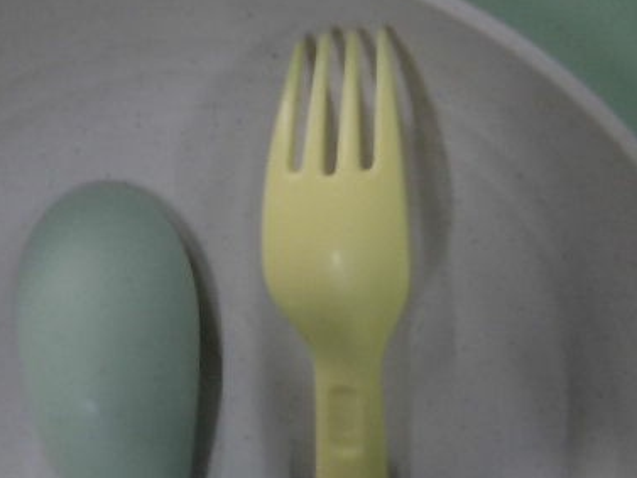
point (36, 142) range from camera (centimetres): 14.7
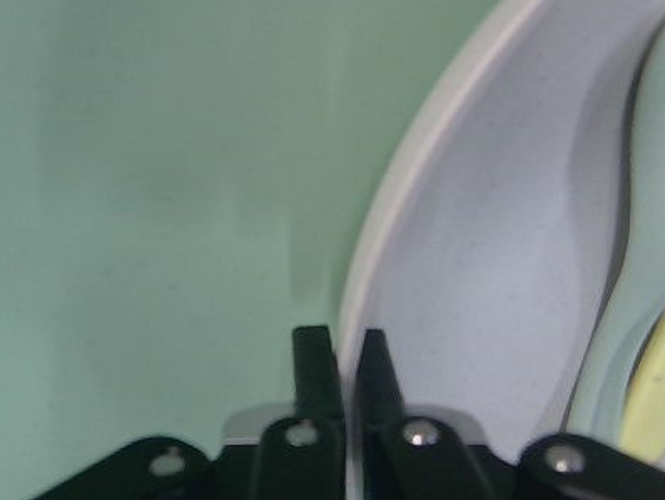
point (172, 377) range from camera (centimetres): 16.8
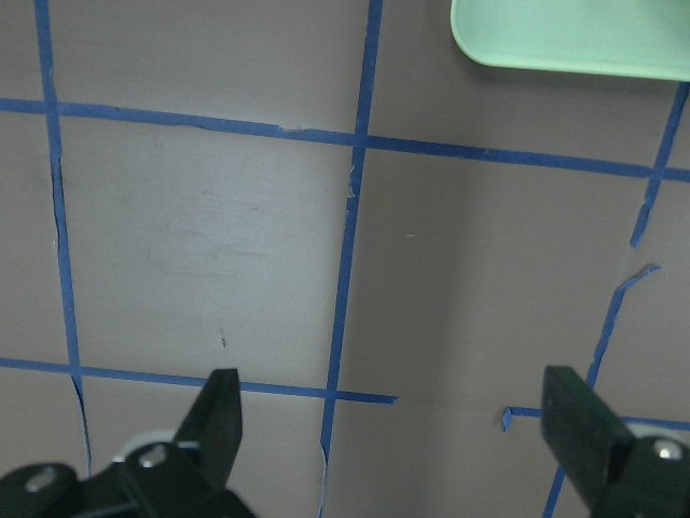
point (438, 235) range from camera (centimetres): 41.7
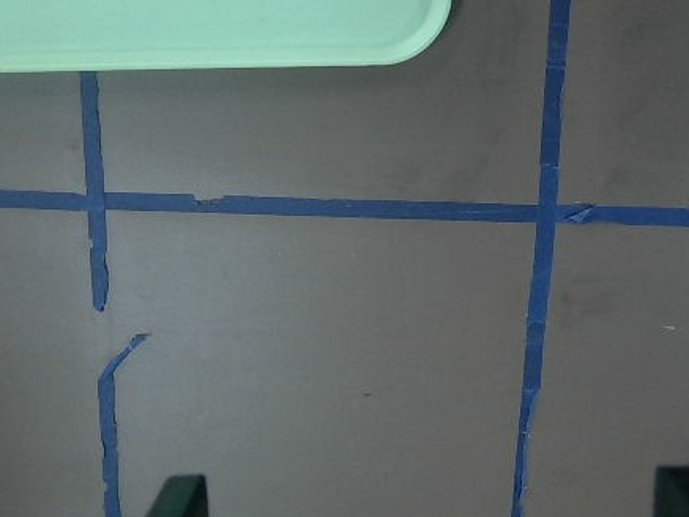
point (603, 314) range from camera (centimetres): 39.5
